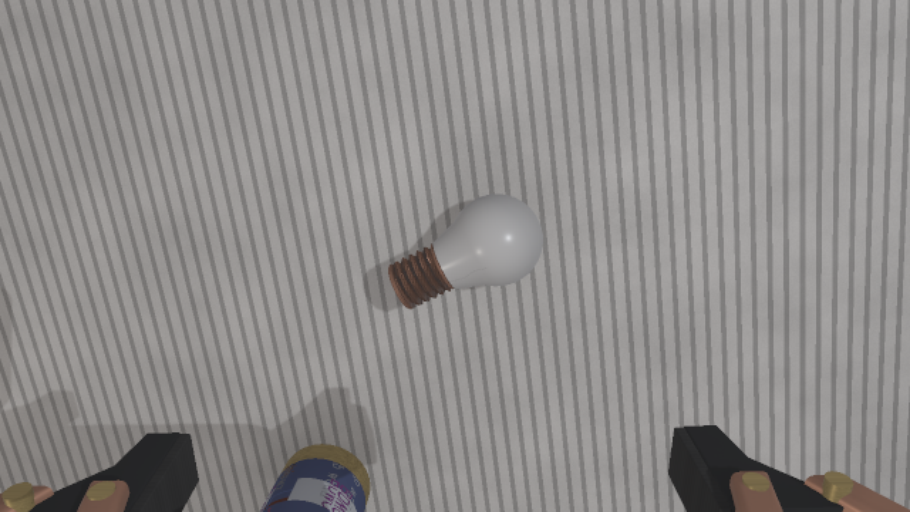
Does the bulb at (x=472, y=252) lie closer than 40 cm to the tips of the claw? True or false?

True

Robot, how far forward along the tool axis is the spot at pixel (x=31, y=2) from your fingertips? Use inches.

8.8 in

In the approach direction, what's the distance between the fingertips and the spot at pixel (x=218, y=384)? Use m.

0.198 m

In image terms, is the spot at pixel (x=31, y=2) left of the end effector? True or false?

True

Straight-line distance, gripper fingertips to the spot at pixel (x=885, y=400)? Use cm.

31.7 cm

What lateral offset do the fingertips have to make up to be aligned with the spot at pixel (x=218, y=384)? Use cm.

Left by 13.0 cm

